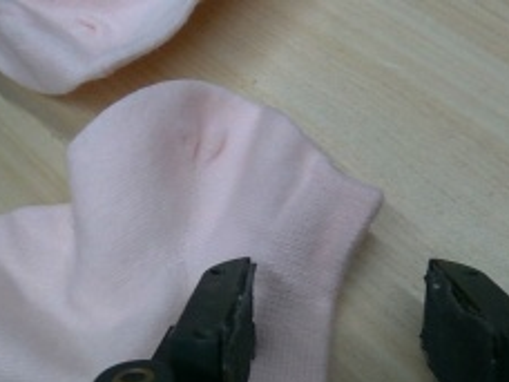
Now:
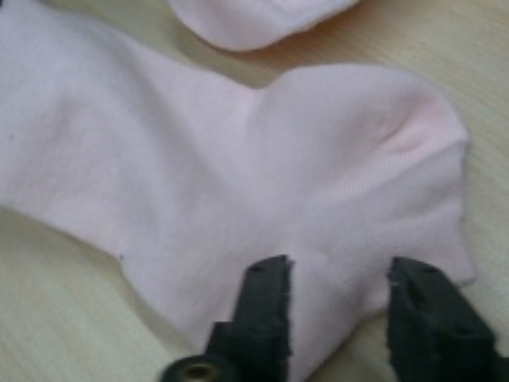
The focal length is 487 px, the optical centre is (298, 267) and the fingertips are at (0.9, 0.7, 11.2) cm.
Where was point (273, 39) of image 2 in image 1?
[72, 85]
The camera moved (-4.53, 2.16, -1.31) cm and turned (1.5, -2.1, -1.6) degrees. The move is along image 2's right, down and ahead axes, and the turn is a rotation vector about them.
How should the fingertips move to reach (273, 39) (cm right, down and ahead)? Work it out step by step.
Same point in image 1: (72, 85)
Lens distortion: small
With the camera's turn undone = (72, 85) rotated by (-1.5, 2.1, 1.6) degrees = (100, 96)
Parallax in x = 100 - 273 = -173 px
Pixels from centre = 100 - 298 = -198 px
Depth = (focal length * move right - pixels from centre * move ahead) / parallax = (487 * (-4.53) - (-198) * (-1.31)) / (-173) = (-2206.11 - 259.38) / (-173) = -2465.49 / (-173) = 14.3 cm
Right of the camera = (x - centre x) * depth / focal length = (273 - 298) * 14.3 / 487 = -0.7 cm
Down from the camera = (y - centre y) * depth / focal length = (39 - 267) * 14.3 / 487 = -6.7 cm
From the fingertips = (right, down, depth) - fingertips = (-0.7, -6.7, 14.3) - (0.9, 0.7, 11.2) = (-1.6, -7.4, 3.1) cm
If I closed now, would that point be between the fingertips? no
